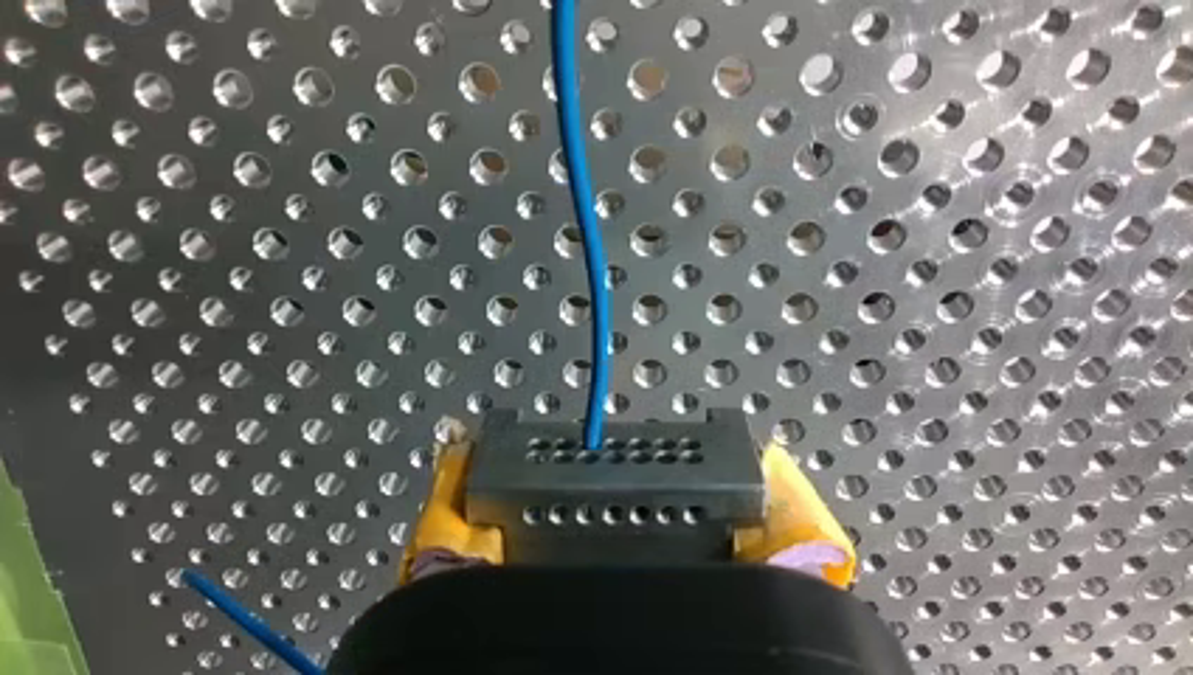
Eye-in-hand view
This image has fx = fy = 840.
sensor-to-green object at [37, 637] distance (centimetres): 30.8
